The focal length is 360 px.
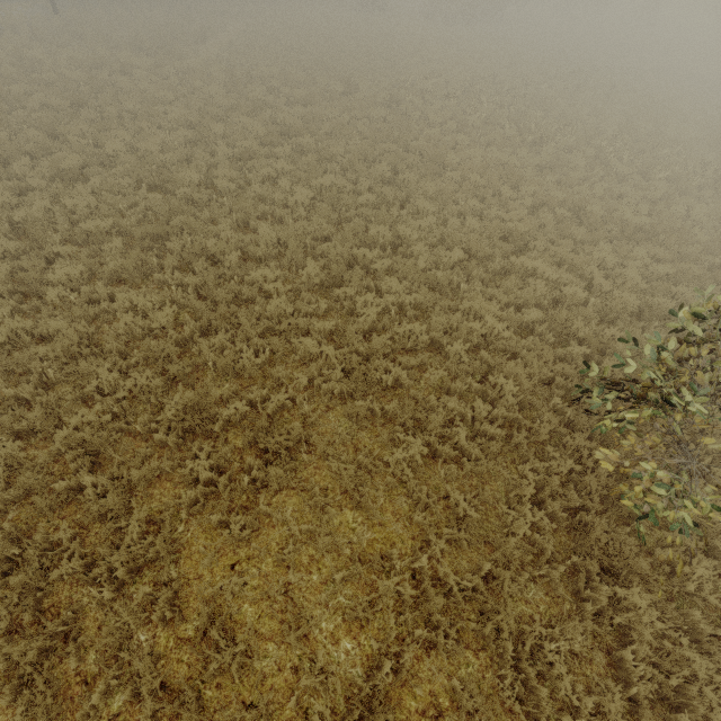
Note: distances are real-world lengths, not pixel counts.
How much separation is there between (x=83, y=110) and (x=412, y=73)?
16.0 m

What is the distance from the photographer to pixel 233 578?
4.42 metres

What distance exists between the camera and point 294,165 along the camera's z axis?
12.2 meters

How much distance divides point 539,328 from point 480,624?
592 centimetres

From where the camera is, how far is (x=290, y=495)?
5598mm

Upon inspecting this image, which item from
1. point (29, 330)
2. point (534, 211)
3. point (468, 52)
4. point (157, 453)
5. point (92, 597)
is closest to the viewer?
point (92, 597)

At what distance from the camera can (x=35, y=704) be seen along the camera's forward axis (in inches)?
155

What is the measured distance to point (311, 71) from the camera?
62.6ft

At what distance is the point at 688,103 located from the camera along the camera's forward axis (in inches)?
893

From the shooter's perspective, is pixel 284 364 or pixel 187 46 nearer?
pixel 284 364

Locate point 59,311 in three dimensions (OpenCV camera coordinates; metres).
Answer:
(-6.05, -0.98, 7.24)

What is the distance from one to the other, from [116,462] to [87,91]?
633 inches

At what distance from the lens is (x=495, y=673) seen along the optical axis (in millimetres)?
4484

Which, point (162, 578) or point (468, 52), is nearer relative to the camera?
point (162, 578)

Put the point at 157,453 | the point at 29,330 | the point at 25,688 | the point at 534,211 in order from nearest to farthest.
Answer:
the point at 25,688 < the point at 157,453 < the point at 29,330 < the point at 534,211

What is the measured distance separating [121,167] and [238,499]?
10830mm

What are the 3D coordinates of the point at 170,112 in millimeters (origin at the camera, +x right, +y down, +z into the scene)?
(-7327, -9588, 13914)

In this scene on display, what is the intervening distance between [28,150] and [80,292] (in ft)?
23.5

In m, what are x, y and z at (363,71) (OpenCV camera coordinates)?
(0.16, -16.46, 20.53)

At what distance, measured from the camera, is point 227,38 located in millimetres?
23406

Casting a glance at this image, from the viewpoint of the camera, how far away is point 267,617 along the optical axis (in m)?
4.61
